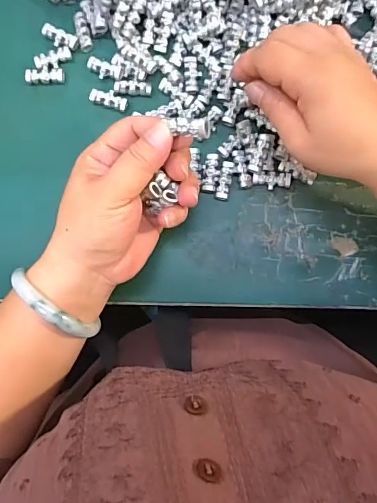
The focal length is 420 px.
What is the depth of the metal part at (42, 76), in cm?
34.2
